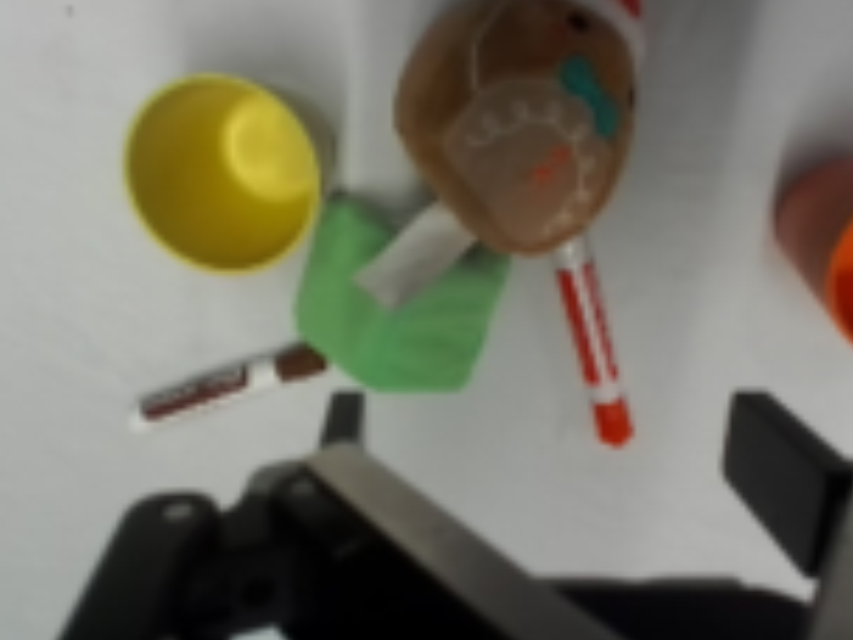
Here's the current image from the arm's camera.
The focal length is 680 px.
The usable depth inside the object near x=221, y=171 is 7 cm.
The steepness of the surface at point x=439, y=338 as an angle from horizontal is 43°.
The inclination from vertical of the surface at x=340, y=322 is 55°.
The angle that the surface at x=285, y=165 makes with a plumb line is 89°.
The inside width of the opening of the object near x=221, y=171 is 7 cm.
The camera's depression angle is 68°.
